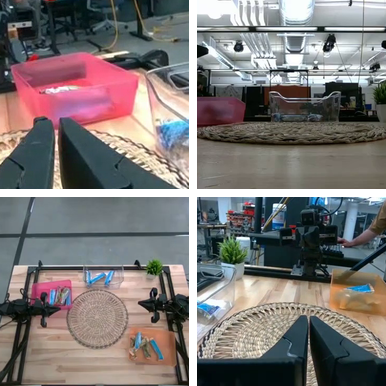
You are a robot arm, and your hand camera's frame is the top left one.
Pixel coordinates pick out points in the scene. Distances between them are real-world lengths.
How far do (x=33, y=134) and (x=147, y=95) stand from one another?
562 millimetres

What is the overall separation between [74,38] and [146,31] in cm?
113.1

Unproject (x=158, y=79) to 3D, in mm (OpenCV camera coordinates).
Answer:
(137, -34, 726)

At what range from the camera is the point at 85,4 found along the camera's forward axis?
493.4 centimetres

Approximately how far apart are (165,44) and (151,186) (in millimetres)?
4428

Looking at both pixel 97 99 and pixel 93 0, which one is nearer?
pixel 97 99

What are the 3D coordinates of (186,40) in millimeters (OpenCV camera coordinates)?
(1203, -731, 4467)

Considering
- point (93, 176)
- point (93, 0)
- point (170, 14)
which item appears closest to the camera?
point (93, 176)

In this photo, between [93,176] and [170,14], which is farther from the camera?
[170,14]

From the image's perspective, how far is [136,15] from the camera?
530.8 centimetres

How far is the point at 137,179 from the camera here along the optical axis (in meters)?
0.07

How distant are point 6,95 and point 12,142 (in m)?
0.25

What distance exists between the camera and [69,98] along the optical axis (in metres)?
0.52

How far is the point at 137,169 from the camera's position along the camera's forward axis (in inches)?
2.91

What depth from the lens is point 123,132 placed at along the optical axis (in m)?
0.52

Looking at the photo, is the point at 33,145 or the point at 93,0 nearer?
the point at 33,145

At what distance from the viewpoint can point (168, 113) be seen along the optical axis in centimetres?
56.9

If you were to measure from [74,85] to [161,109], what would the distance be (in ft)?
0.79

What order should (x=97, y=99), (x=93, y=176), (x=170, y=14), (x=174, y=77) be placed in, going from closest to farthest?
(x=93, y=176) < (x=97, y=99) < (x=174, y=77) < (x=170, y=14)

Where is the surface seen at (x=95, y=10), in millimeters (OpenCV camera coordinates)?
(9, -1334, 5012)

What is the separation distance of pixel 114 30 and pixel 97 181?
18.181 feet

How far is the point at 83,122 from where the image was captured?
1.783 ft

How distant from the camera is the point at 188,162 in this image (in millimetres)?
429
